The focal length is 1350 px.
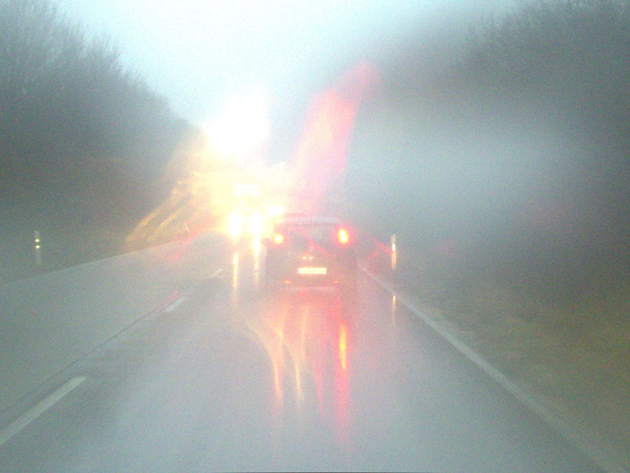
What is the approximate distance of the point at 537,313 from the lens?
63.6 feet

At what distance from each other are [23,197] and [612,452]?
40.0 metres

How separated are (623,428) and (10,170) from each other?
38.4m

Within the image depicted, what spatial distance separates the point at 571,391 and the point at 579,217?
18793 millimetres

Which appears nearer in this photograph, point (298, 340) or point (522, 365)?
point (522, 365)

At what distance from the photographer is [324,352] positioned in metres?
23.3

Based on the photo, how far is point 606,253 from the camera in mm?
29889

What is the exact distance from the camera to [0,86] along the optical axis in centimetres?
4722

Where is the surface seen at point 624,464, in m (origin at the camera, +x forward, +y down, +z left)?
(8.58, 1.44, -1.97)

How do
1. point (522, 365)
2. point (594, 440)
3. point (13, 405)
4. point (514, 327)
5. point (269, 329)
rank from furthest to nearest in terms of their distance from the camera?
point (269, 329), point (514, 327), point (522, 365), point (13, 405), point (594, 440)

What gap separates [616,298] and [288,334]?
9.41m

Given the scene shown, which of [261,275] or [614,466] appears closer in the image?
[614,466]

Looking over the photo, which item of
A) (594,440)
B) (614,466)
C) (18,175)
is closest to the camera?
(614,466)

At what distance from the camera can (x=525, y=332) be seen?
54.0 ft

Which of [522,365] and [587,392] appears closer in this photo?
[587,392]

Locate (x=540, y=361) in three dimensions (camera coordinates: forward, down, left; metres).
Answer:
(14.29, 1.31, -2.39)

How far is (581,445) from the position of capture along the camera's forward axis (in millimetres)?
9000

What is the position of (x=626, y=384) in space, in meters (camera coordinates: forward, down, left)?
(11.41, 1.24, -2.63)

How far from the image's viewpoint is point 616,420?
10.3m

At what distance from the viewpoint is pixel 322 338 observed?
23.3m

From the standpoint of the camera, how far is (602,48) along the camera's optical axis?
115 ft

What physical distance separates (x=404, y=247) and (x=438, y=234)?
3.06 ft

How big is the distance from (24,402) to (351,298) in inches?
502
